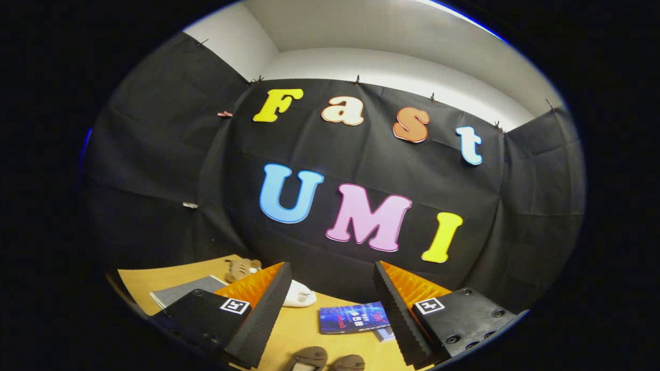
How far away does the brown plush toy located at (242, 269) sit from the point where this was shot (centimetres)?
That's 63.3 cm.

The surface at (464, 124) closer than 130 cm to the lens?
Yes.

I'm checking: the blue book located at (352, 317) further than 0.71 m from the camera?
No.

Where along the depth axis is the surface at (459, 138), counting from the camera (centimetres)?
Around 77.7 cm.

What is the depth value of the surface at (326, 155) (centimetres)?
Looks like 90.7 cm.

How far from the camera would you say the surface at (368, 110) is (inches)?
Close to 36.3 in.

